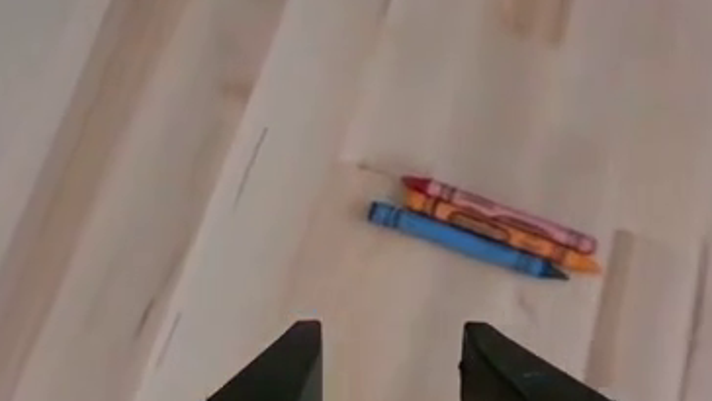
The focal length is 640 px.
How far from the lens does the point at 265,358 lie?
0.286ft

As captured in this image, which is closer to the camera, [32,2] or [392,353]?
[392,353]

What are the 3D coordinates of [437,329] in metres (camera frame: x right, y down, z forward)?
(0.034, 0.055, 0.270)

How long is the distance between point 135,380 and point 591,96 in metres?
0.245

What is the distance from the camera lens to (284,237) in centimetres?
27.5

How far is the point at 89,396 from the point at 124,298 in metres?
0.041

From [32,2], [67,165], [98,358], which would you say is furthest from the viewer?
[32,2]

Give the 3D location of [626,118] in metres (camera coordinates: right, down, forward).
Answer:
(0.131, -0.039, 0.313)

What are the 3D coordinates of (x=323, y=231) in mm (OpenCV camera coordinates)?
(-14, 14, 277)

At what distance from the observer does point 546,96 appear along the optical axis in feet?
1.022

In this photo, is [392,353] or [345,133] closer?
[392,353]

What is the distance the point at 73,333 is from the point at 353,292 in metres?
0.116

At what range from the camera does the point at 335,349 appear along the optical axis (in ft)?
0.861

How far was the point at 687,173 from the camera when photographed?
12.12 inches

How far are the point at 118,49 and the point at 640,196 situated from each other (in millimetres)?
250

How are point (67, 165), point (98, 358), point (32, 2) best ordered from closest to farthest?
1. point (98, 358)
2. point (67, 165)
3. point (32, 2)

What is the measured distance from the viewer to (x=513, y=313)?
0.276 metres

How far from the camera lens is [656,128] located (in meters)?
0.314

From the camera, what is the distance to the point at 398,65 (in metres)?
0.307

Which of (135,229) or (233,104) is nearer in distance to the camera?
(135,229)

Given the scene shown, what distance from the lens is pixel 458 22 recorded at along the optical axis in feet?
1.044

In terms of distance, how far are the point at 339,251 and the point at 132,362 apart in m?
0.097

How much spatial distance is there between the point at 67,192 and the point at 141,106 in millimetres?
50
